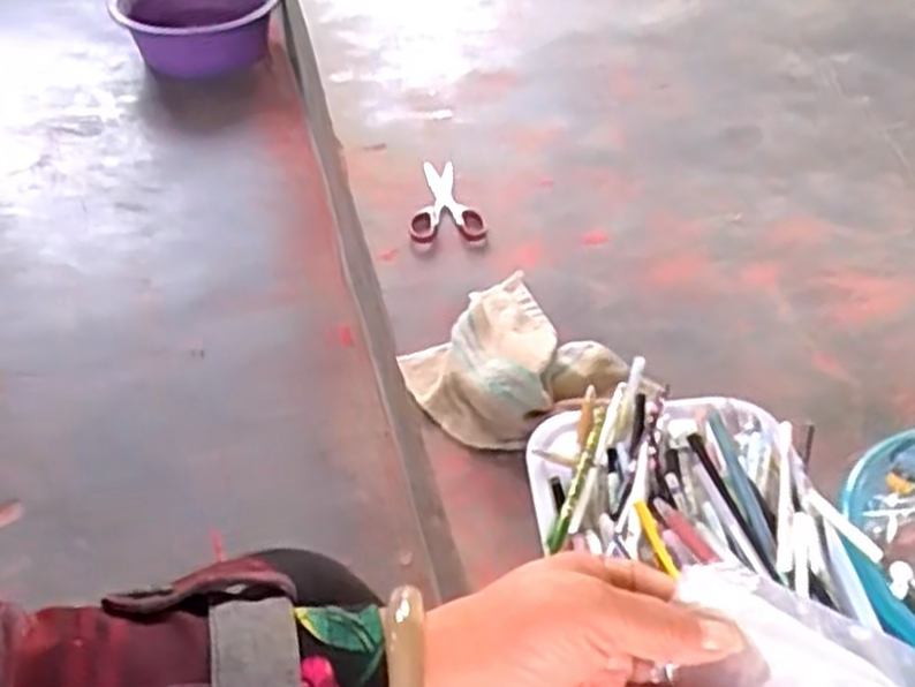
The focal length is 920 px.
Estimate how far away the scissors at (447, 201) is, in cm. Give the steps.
Edge pixels: (427, 161), (427, 243)
Physical size across the view ≈ 9.5 cm
Size in pixels = 243 - 161 = 82 px
Distance = focal length · physical size / size in pixels = 920 · 9.5 / 82 = 106.6 cm
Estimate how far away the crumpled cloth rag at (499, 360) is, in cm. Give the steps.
Edge pixels: (466, 446), (589, 340)
Physical size across the view ≈ 15.1 cm
Size in pixels = √((589 - 466)² + (446 - 340)²) = 162 px
Distance = focal length · physical size / size in pixels = 920 · 15.1 / 162 = 85.8 cm
